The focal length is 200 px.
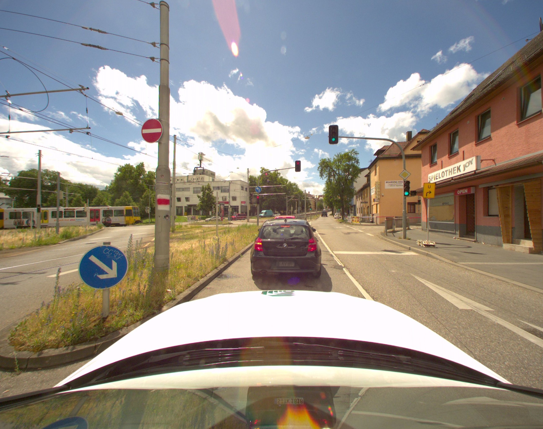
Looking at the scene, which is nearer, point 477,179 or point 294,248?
point 294,248

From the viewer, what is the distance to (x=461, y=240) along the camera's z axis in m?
10.2

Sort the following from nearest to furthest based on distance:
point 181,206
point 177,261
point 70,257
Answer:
point 177,261
point 70,257
point 181,206

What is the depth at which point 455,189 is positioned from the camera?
445 inches

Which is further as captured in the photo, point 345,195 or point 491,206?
point 345,195

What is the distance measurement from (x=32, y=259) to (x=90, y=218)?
112ft

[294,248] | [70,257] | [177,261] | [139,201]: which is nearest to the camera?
[294,248]

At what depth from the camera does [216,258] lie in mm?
6198

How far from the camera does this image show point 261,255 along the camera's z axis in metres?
4.66

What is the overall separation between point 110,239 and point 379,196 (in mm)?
27455

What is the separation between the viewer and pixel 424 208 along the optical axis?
14.9 m

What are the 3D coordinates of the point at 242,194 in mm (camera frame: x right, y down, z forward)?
(-11312, -6604, 70755)

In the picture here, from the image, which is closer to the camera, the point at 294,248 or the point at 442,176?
the point at 294,248

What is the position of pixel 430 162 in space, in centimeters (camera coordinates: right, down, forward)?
(1077, -352, 1412)

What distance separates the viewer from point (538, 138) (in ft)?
23.0

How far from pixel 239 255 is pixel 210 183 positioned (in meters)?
69.4

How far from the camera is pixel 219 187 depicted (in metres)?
71.0

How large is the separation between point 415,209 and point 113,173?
81764mm

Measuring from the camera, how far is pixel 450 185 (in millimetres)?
10742

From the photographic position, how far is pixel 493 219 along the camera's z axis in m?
8.88

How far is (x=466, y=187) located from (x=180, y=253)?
13.9 metres

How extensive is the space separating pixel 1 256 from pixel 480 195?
2066cm

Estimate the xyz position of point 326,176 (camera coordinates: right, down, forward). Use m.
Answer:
(10.02, -7.13, 39.43)
